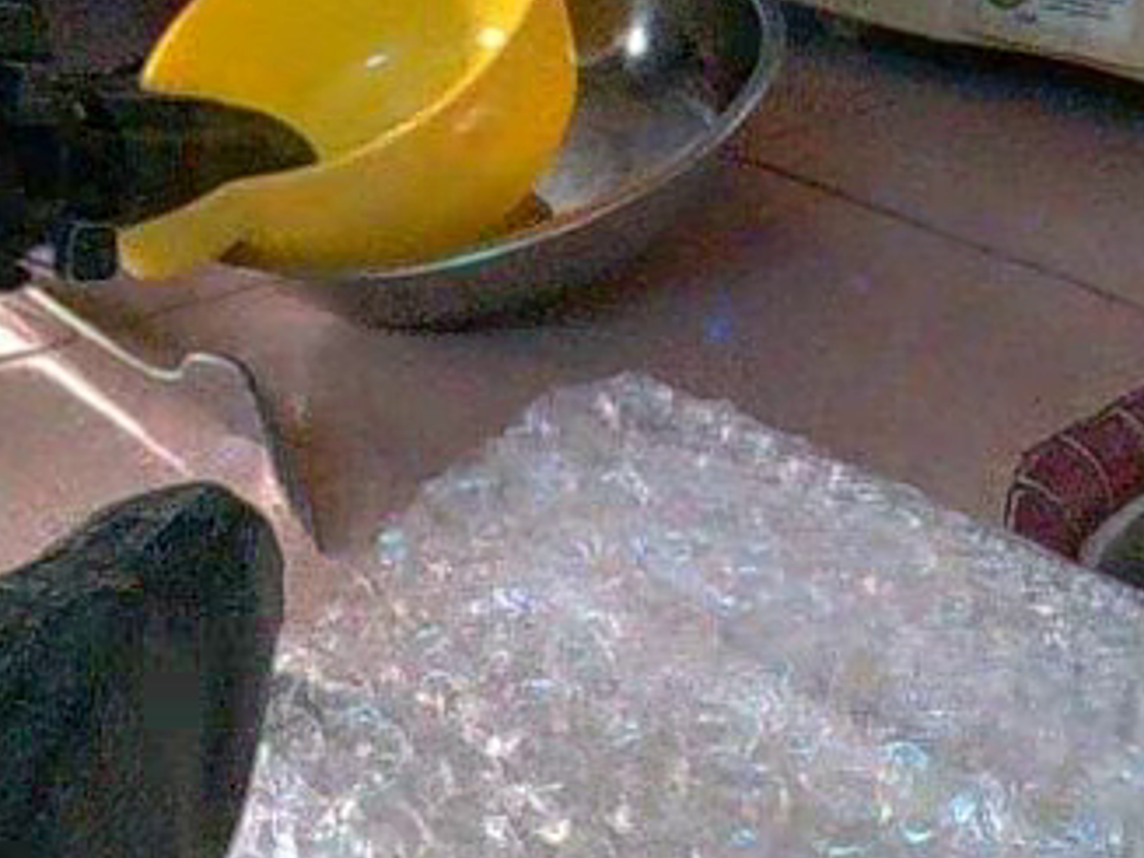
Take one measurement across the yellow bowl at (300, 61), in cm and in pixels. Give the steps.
Physical size: about 10.7 cm
Edges: (149, 67), (572, 52)
Apparent size = sqrt((572 - 149)^2 + (67 - 52)^2) = 423 px
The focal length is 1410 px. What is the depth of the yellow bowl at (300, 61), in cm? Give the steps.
Distance from the camera = focal length * physical size / apparent size = 1410 * 10.7 / 423 = 35.7 cm
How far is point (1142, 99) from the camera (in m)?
0.49
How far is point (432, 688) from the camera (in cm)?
19.5
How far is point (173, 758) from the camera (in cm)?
7.9
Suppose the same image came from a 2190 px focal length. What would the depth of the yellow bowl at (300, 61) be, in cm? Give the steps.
Distance from the camera = focal length * physical size / apparent size = 2190 * 10.7 / 423 = 55.4 cm
